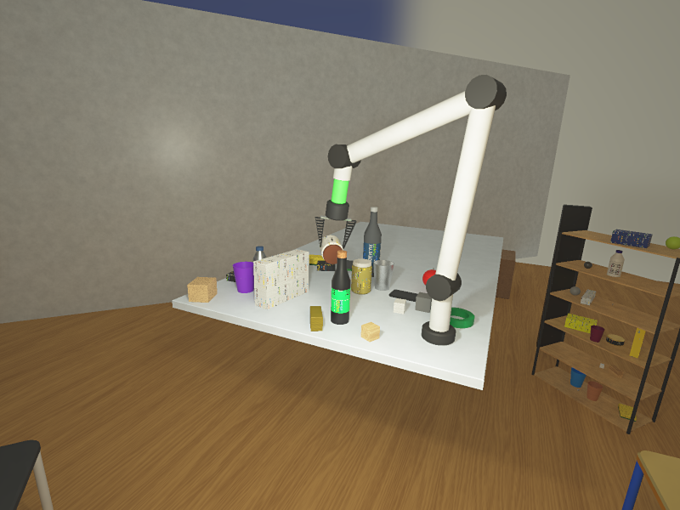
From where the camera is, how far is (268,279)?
123.3 centimetres

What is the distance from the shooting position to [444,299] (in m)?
1.017

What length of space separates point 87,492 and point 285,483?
82.9 cm

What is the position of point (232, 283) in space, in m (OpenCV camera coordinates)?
(-0.434, 0.115, 1.490)

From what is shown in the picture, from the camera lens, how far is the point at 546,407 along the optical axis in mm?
2195

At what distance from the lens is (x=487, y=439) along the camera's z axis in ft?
6.331

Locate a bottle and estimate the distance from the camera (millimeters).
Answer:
(340, 291), 1134 millimeters

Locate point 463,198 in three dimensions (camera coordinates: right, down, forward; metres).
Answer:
(0.317, -0.145, 0.946)

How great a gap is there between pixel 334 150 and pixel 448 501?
1522 mm

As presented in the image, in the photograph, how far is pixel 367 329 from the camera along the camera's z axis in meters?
1.061

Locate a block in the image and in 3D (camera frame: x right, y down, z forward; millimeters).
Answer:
(315, 319), at (-72, 192, 1104)

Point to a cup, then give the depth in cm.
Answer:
(244, 276), 136.6 cm

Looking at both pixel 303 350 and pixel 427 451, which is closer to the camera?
pixel 427 451

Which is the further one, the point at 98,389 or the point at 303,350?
the point at 303,350

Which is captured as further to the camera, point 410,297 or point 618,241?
point 618,241

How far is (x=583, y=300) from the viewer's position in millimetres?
2194

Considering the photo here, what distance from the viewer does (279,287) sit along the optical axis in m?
1.286

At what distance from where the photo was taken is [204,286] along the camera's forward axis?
128.1 cm

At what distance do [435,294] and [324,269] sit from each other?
732 millimetres

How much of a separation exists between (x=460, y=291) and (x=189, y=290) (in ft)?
3.379
